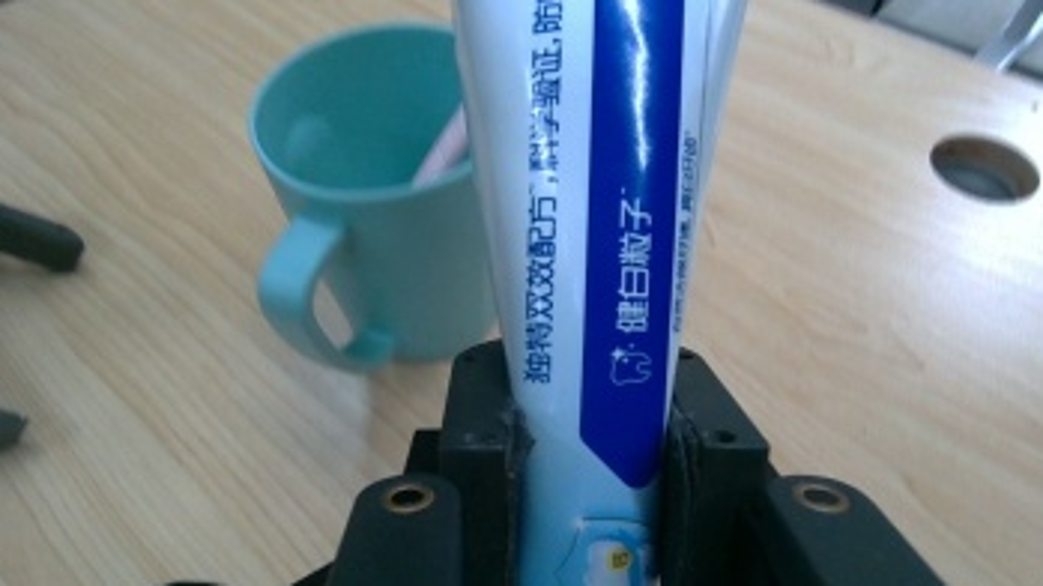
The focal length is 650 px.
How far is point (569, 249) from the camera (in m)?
0.077
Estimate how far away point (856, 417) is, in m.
0.250
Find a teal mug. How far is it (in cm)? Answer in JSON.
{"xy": [372, 207], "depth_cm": 18.1}
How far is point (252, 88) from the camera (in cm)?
37.3
